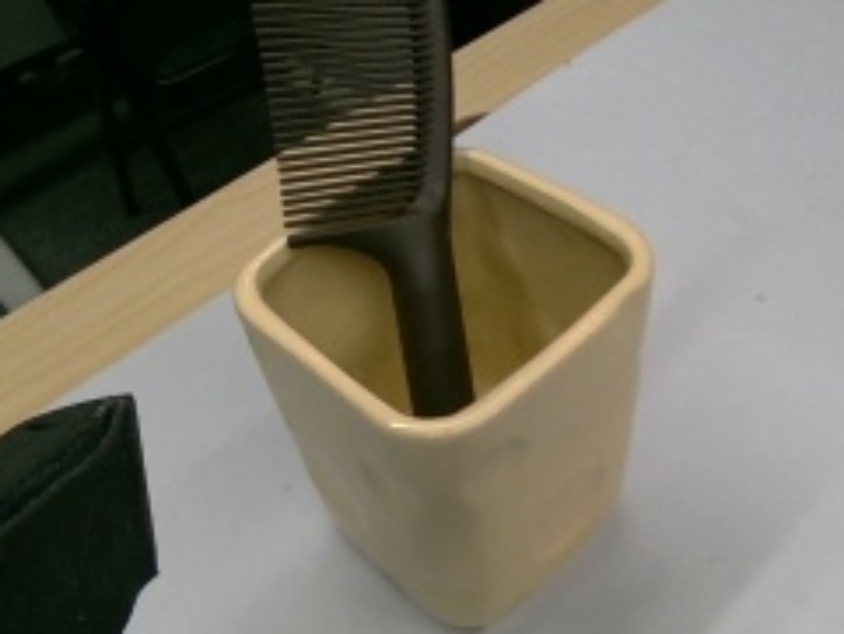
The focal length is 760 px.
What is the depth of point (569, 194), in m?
0.195
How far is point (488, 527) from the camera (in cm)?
18.5
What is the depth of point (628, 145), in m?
0.387
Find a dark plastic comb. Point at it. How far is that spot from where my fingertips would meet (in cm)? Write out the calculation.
Where the fingertips would meet: pixel (534, 434), depth ≈ 11.2 cm
Dark plastic comb: pixel (379, 166), depth ≈ 19.1 cm
Ahead = object depth - fingertip depth = 19.1 - 11.2 = 7.9 cm
Right of the fingertips ≈ -3.2 cm
Down from the fingertips ≈ -6.6 cm
Straight-line distance = sqrt(ahead^2 + right^2 + down^2) = sqrt(7.9^2 + (-3.2)^2 + (-6.6)^2) = 10.8 cm
